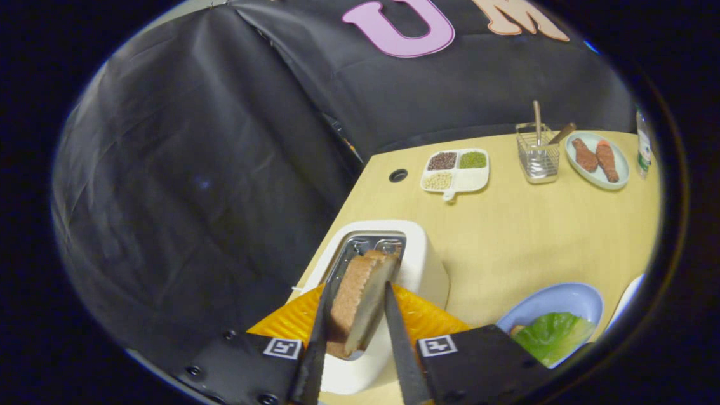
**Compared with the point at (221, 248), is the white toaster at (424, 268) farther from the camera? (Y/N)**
N

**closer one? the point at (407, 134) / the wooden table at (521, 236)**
When the point at (407, 134) and the wooden table at (521, 236) are compared by distance to the camera, the closer is the wooden table at (521, 236).

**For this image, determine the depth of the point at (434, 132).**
In this image, the depth of the point at (434, 132) is roughly 673 millimeters.

